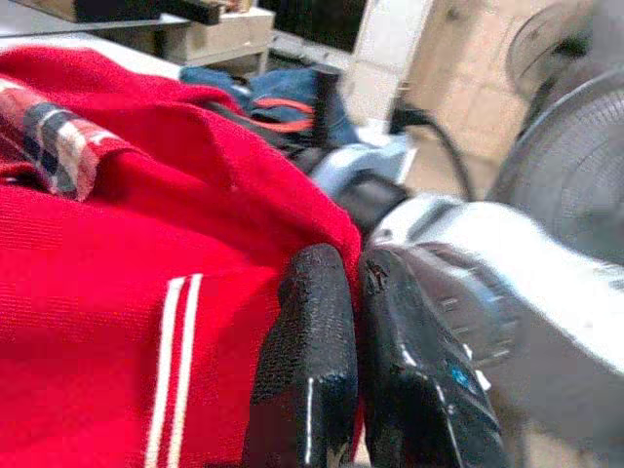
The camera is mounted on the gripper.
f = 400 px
Prompt: Seen from the camera, which is farther off, the point at (48, 302) or the point at (136, 173)?
Response: The point at (136, 173)

Prompt: Seen from the camera, which is farther off, the point at (351, 407) or the red fabric at pixel (145, 245)?
Response: The red fabric at pixel (145, 245)

Prompt: Seen from the camera, which is farther off, the point at (497, 287) or the point at (400, 431)?
Response: The point at (497, 287)

